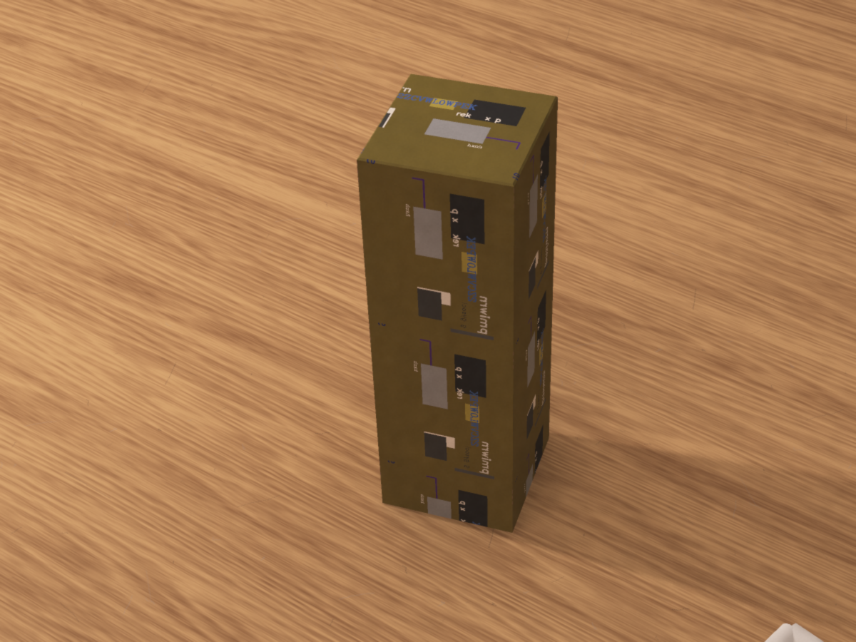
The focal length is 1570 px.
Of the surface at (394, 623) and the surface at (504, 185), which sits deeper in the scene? the surface at (394, 623)
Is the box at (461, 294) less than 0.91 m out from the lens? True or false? true
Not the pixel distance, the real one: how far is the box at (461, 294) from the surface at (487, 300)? 0.012 m
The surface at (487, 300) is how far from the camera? 0.671 m
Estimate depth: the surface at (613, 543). 0.758 m
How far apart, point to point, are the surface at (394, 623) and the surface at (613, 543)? 0.114 m
